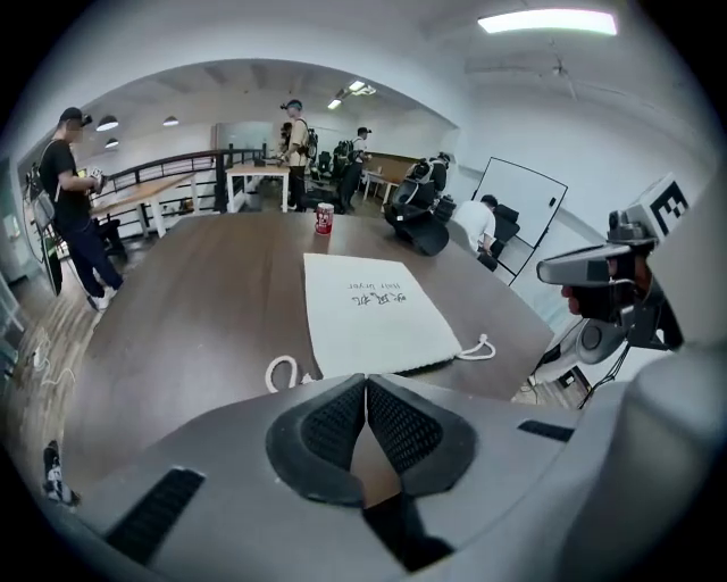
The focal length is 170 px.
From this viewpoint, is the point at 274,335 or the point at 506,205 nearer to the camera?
the point at 274,335

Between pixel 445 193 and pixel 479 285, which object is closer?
pixel 479 285

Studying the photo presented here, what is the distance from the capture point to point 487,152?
6.297 ft

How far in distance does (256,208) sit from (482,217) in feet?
10.697

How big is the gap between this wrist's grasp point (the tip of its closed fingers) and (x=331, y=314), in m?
0.171

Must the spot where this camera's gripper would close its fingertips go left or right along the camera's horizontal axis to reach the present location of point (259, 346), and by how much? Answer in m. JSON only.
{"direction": "left", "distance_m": 0.156}

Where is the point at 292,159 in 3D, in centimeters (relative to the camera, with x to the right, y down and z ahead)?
(-101.3, -182.0, 195.8)

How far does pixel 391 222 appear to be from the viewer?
0.607 meters

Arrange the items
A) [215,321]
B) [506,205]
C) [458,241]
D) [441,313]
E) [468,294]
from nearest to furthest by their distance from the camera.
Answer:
[215,321] < [441,313] < [468,294] < [458,241] < [506,205]

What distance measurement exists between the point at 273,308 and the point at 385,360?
0.654ft

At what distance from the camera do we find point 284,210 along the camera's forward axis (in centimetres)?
209.8

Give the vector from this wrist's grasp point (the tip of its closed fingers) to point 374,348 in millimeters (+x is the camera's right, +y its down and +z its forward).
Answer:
(6, 31, 126)

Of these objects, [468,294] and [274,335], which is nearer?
[274,335]

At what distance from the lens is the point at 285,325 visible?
24.9 centimetres

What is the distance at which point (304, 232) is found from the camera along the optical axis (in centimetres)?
50.0

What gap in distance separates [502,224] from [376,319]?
250.1 cm

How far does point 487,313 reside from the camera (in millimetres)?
396

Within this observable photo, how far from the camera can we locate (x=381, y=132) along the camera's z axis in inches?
160.20

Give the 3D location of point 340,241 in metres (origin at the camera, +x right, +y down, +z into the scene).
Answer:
(-0.074, -0.144, 0.503)

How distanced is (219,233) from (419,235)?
682 millimetres

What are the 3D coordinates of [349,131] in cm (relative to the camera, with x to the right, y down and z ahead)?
(-53.8, -553.8, 471.4)

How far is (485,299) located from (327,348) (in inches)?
18.51

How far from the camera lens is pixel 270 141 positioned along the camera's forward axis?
4.649 meters

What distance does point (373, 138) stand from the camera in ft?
14.526

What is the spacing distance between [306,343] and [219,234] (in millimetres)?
444

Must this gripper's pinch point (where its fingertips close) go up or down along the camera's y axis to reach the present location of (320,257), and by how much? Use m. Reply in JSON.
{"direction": "up", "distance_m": 0.125}

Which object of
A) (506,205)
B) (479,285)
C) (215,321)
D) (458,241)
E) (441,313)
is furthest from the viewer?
(506,205)
